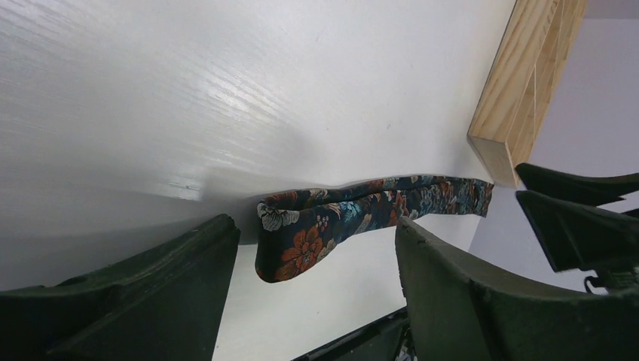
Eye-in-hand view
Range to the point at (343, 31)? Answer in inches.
6.9 inches

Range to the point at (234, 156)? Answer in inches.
5.7 inches

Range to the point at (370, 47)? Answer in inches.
7.9 inches

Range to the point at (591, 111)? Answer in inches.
29.5 inches

